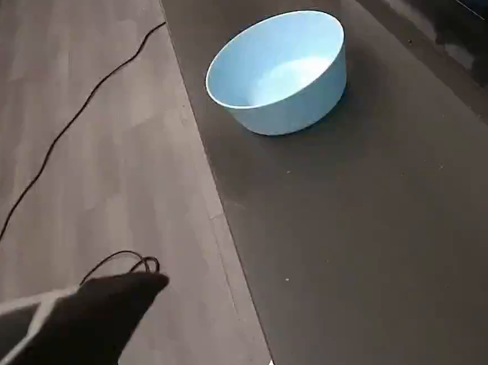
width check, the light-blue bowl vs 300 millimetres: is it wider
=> no
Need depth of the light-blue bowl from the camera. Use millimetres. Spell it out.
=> four hundred ninety-three millimetres
